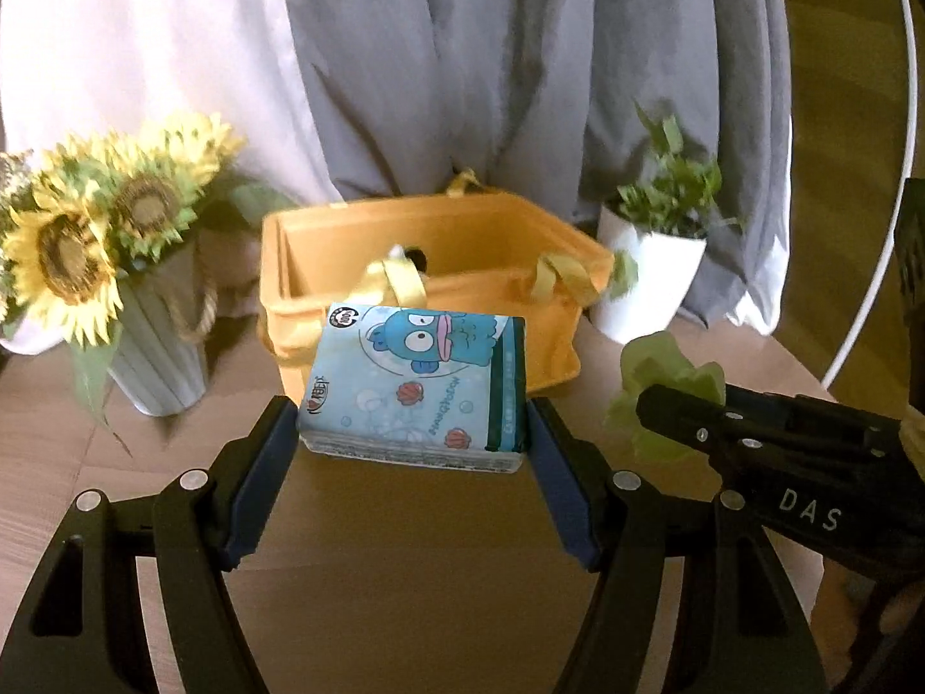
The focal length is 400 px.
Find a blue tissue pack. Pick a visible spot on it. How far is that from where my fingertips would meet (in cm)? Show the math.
Where the fingertips would meet: pixel (408, 403), depth ~ 13.1 cm
Blue tissue pack: pixel (414, 378), depth ~ 11.8 cm
Ahead = object depth - fingertip depth = 11.8 - 13.1 = -1.3 cm
Right of the fingertips ~ 0.2 cm
Down from the fingertips ~ -1.1 cm
Total distance = sqrt(ahead**2 + right**2 + down**2) = sqrt((-1.3)**2 + 0.2**2 + (-1.1)**2) = 1.7 cm
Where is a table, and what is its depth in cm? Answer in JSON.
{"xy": [402, 539], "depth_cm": 24.6}
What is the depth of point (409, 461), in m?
0.115
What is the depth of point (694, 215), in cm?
37.2
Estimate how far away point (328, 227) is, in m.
0.398
